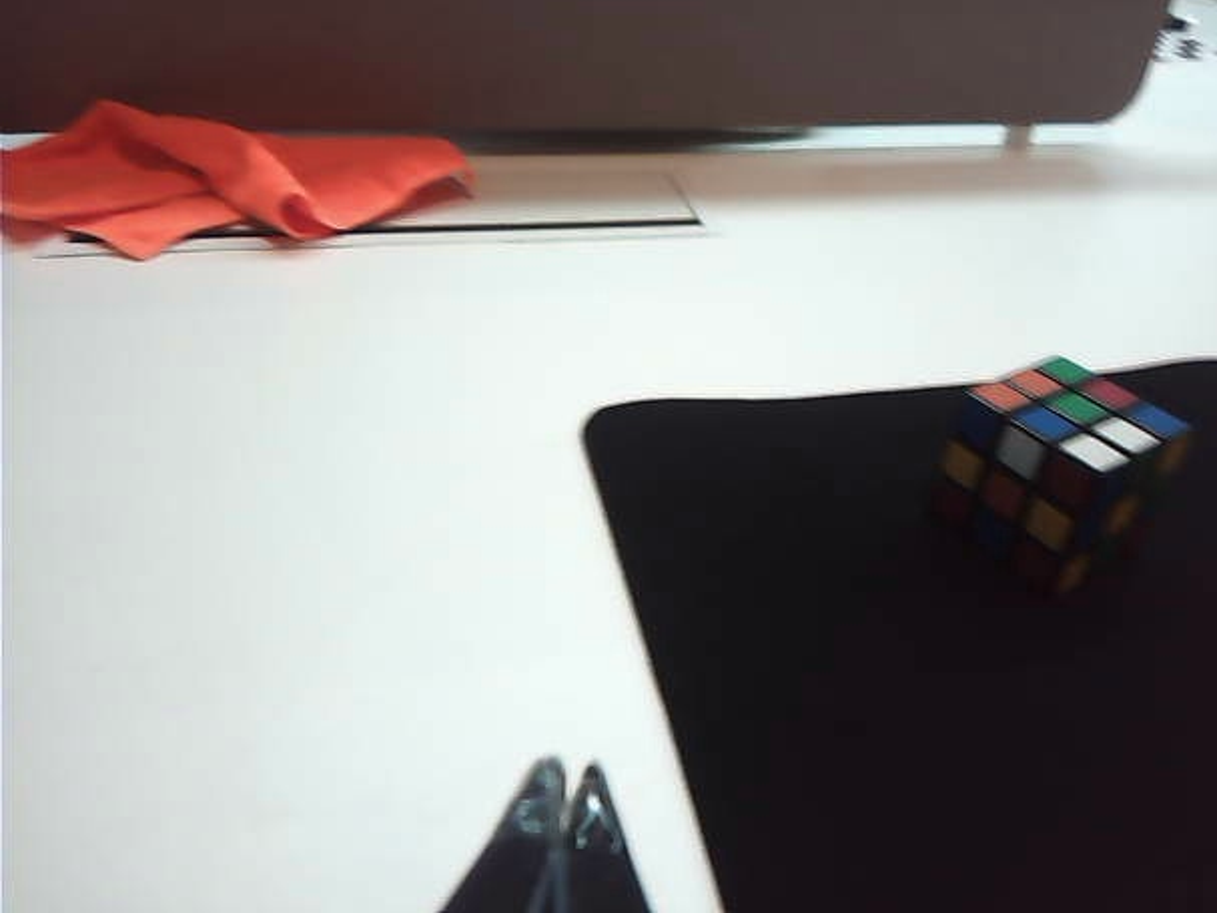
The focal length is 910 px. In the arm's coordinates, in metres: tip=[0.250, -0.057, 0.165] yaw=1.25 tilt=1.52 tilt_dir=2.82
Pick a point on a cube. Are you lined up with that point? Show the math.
Cube: pixel (1061, 468)
Going straight down, the gripper lands: below the picture
Error right in the picture ≈ 0.146 m
Error up in the picture ≈ 0.195 m
Picture right, in the arm's axes = (cos(yaw), sin(yaw)) = (cos(1.25), sin(1.25)) = (0.315, 0.949)
Picture up, in the arm's axes = (-sin(yaw), cos(yaw)) = (-0.949, 0.315)
Move = error right · picture right + error up · picture up = 0.146 · (0.315, 0.949) + 0.195 · (-0.949, 0.315) = (-0.139, 0.200) m
Target = tip + move = (0.250, -0.057) + (-0.139, 0.200) = (0.111, 0.143) m
Distance to move = √((-0.139)² + 0.200²) = 0.244 m
Lined up (within 0.02 m)? 0.244 ≥ 0.02, so no
